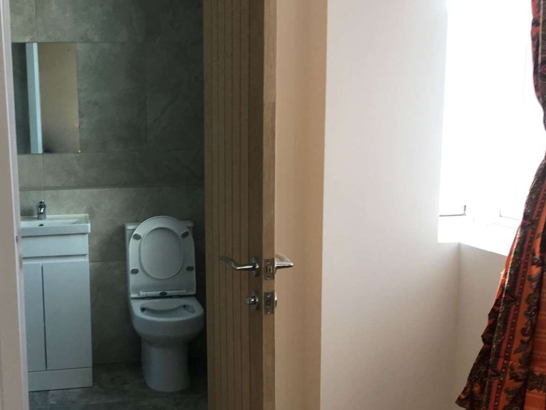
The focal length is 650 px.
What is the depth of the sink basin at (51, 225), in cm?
346.5
